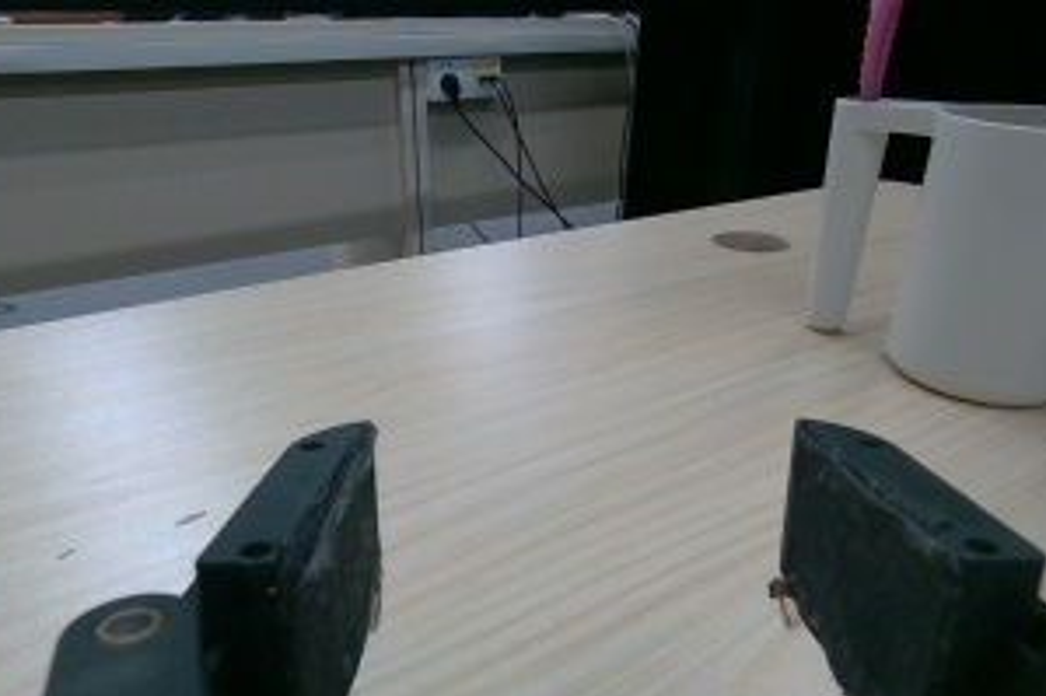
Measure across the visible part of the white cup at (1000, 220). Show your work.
Real span ≈ 11.8 cm
Edges: (976, 399), (1016, 105)
Span in pixels = √((1016 − 976)² + (399 − 105)²) = 297 px
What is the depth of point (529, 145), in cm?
165.3
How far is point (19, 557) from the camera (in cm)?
20.6
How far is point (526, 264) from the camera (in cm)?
43.4
